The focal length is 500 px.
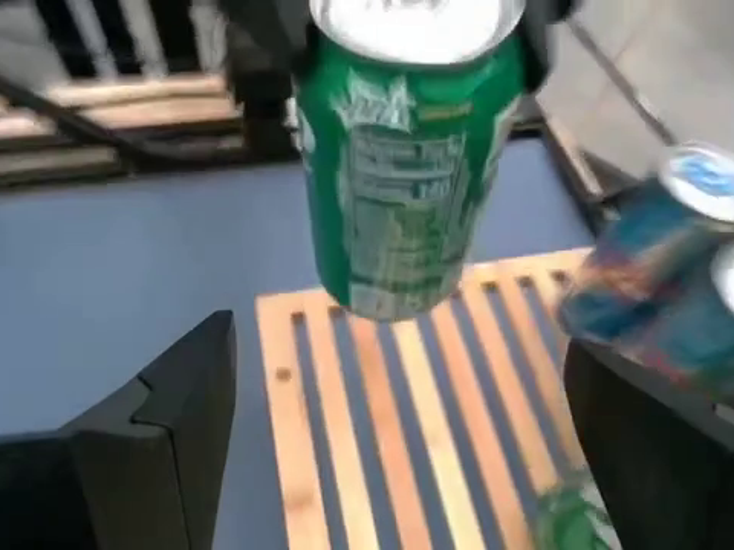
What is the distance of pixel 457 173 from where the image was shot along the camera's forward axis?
14.8 centimetres

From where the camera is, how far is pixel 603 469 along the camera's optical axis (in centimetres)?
8.7

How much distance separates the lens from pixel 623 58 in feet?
7.173

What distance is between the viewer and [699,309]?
0.697 feet

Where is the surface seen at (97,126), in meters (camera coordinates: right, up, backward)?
(-0.289, 0.160, -0.536)

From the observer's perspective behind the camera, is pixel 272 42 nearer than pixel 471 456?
Yes

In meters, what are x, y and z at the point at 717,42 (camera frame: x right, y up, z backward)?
(1.703, 1.132, -2.323)

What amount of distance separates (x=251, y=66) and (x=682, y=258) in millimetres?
451

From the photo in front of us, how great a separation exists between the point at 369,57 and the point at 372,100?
1.1 centimetres

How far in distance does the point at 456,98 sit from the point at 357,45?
0.029 m

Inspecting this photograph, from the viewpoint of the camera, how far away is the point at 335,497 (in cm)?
26.3

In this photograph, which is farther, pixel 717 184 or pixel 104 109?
pixel 104 109

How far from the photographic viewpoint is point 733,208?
0.212m

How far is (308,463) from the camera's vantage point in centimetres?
26.7

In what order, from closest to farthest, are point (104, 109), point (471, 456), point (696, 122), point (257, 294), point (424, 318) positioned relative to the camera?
point (471, 456), point (424, 318), point (257, 294), point (104, 109), point (696, 122)

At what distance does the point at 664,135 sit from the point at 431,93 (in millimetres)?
2213

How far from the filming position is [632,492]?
0.257ft

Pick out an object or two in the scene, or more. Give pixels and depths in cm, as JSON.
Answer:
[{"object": "slats", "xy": [407, 413], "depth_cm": 29.5}]
